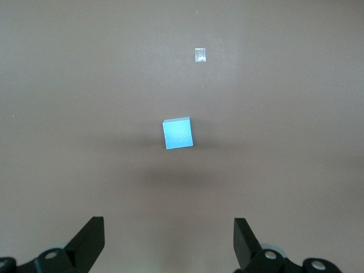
how much up/down does the arm need to go, in the tool frame, to face the blue block @ (178, 133) straight on
(a) 46 mm down
(b) 46 mm up
b
Along the line the hand is pointing, how far ahead of the fingertips does the blue block @ (178, 133) lie?
(a) 820 mm
(b) 328 mm
(c) 519 mm
(d) 208 mm
b
